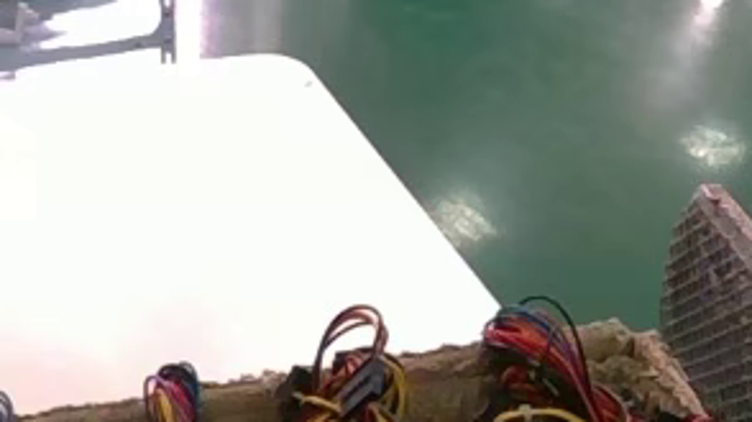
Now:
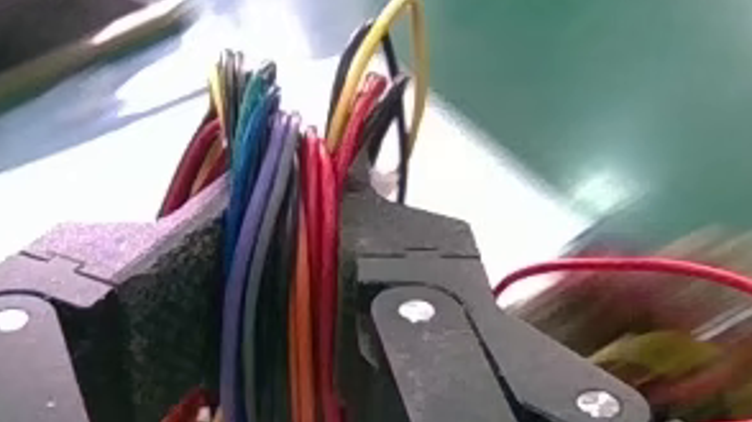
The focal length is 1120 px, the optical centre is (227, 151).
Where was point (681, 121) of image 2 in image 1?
[560, 175]
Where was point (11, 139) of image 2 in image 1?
out of view
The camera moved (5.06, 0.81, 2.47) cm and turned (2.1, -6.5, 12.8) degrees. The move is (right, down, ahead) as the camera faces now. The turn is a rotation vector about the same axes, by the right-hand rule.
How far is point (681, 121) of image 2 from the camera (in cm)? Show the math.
Same point in image 1: (560, 175)
Lens distortion: small
Corrected for the turn = (560, 175) rotated by (-2.1, 6.5, -12.8) degrees = (704, 126)
Shift in x = 704 - 681 = 23 px
Pixels from centre = 704 - 227 = 477 px
Depth = (focal length * move right - pixels from centre * move ahead) / shift = (1120 * 5.06 - 477 * 2.47) / 23 = (5667.2 - 1178.19) / 23 = 4489.01 / 23 = 195.2 cm
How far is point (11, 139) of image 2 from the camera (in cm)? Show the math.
Same point in image 1: out of view, so can't triangulate
Estimated depth: about 173.2 cm
